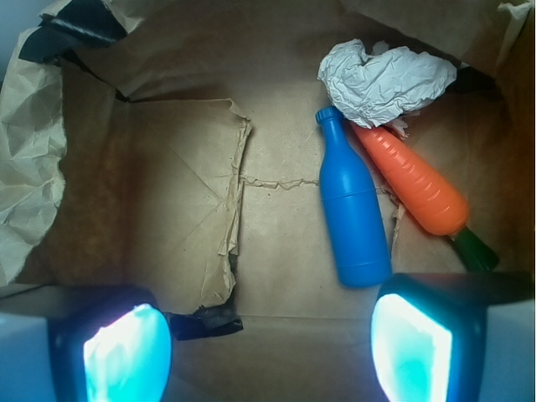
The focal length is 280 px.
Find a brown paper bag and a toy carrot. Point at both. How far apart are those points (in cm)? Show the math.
Brown paper bag: at (167, 209), depth ≈ 19.8 cm
Toy carrot: at (414, 186), depth ≈ 15.8 cm
Offset across the image ≈ 15.7 cm
Depth offset = 19.8 - 15.8 = 4.0 cm
Total distance = √(offset across the image² + depth offset²) = √(15.7² + 4.0²) = 16.2 cm
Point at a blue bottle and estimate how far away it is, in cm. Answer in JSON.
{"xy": [353, 209], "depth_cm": 15.8}
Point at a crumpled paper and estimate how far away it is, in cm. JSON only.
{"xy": [381, 79], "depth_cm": 13.7}
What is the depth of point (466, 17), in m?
0.101
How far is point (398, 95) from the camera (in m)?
0.140
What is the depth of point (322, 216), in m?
0.188
